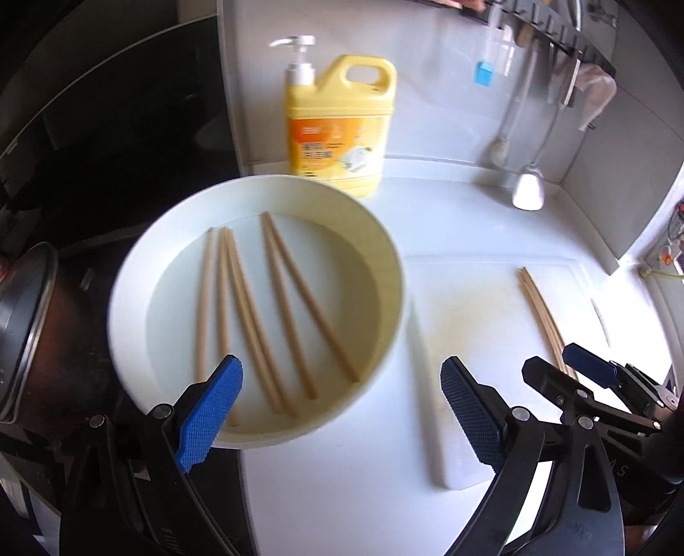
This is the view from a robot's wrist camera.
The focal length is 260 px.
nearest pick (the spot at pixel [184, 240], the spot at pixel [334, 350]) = The spot at pixel [334, 350].
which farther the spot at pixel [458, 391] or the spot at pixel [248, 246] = The spot at pixel [248, 246].
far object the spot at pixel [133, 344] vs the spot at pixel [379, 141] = The spot at pixel [379, 141].
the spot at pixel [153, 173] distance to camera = 27.9 cm.
